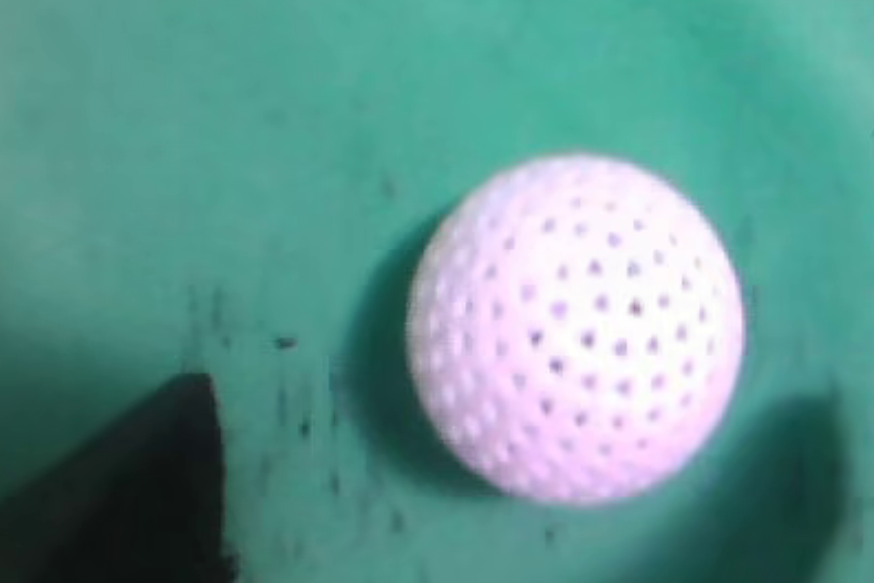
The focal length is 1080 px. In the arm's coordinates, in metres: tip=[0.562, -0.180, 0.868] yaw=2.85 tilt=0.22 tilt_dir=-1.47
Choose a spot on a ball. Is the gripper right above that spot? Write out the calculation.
Ball: pixel (574, 327)
Spot straight below the gripper: (575, 366)
Error right in the image ≈ 0.000 m
Error up in the image ≈ 0.005 m
Image right, in the arm's axes = (cos(yaw), sin(yaw)) = (cos(2.85), sin(2.85)) = (-0.958, 0.287)
Image up, in the arm's axes = (-sin(yaw), cos(yaw)) = (-0.287, -0.958)
Move = error right × image right + error up × image up = 0.000 × (-0.958, 0.287) + 0.005 × (-0.287, -0.958) = (-0.001, -0.005) m
Target = tip + move = (0.562, -0.180) + (-0.001, -0.005) = (0.561, -0.185) m
Distance to move = √((-0.001)² + (-0.005)²) = 0.005 m
Lined up (within 0.02 m)? 0.005 < 0.02, so yes
